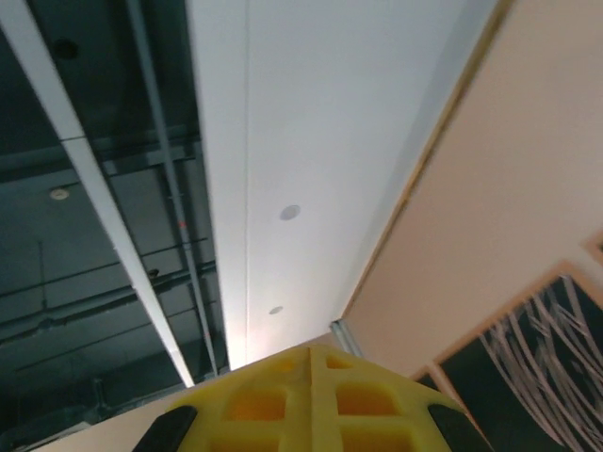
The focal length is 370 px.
### Give me the depth of the surface at 411,378. Reply in plain English.
The surface at 411,378 lies at roughly 0.71 meters from the camera.

### In terms of distance from the camera, does the surface at 71,283 exceed the surface at 582,401?
yes

### Let me know the depth of the surface at 203,260. Reply in plain English.
The surface at 203,260 lies at roughly 3.55 meters from the camera.

### The surface at 238,276 is it farther from camera than the surface at 18,102?
yes

### Calculate the distance from the surface at 582,401 to the surface at 411,378. Reply in plain English.
The distance separating the surface at 582,401 and the surface at 411,378 is roughly 0.34 meters.

